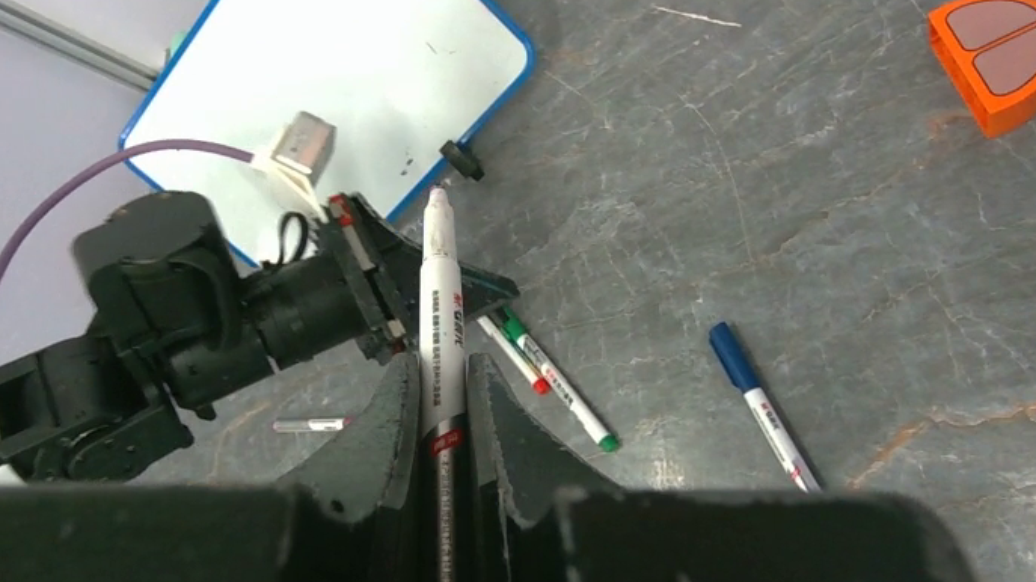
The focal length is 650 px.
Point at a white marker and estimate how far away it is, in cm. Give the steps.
Location: (518, 335)
Endpoints: (508, 321), (613, 450)
Apparent span = sqrt((613 - 508)^2 + (450 - 321)^2) = 166 px
Real span: about 11.4 cm
Depth = focal length * real span / apparent span = 650 * 11.4 / 166 = 44.6 cm
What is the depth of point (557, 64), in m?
0.497
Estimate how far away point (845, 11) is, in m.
0.377
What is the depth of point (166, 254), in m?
0.302
